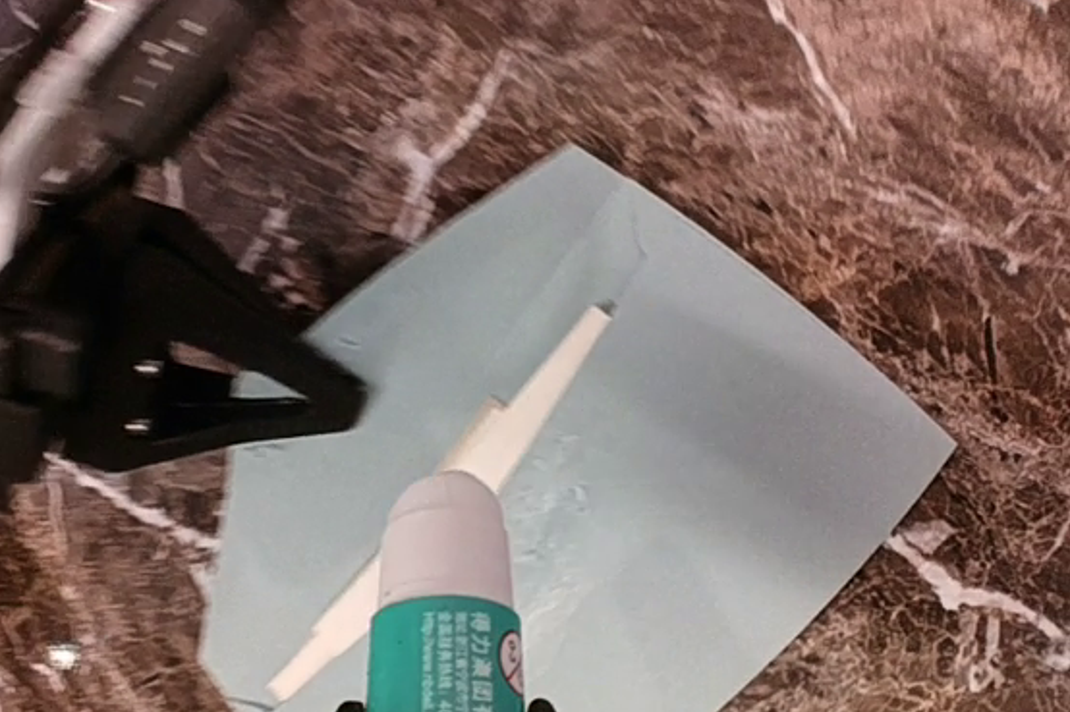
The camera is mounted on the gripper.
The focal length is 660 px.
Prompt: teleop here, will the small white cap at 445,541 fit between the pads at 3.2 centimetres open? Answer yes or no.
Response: Yes

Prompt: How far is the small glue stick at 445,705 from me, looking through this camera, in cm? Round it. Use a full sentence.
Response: The small glue stick at 445,705 has a depth from the camera of 8 centimetres.

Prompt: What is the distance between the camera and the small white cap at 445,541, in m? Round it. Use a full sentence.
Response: The z-distance from the camera to the small white cap at 445,541 is 0.10 metres.

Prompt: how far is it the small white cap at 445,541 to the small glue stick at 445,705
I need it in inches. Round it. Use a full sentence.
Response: Going straight from the small white cap at 445,541 to the small glue stick at 445,705 covers 1 inch.

